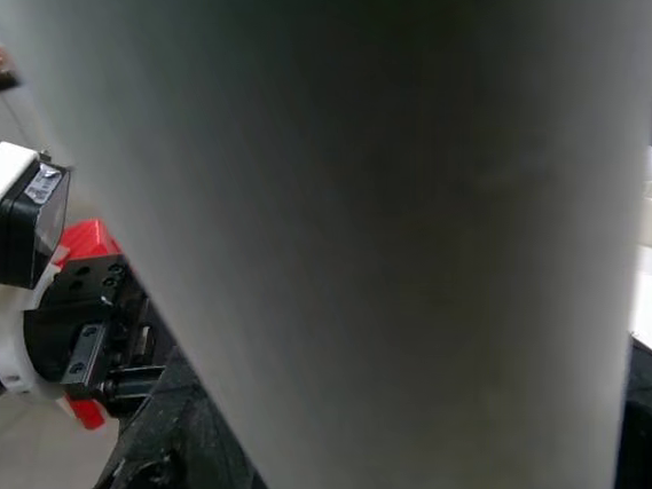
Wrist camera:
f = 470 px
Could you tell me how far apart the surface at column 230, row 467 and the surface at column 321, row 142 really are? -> ~5.0 centimeters.
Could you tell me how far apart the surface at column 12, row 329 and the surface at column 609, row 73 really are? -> ~20.9 centimeters.
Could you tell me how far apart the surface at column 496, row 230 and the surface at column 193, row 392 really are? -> ~4.7 centimeters.
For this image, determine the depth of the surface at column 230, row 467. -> ~6.7 centimeters.
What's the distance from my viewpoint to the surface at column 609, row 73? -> ~4.2 centimeters.
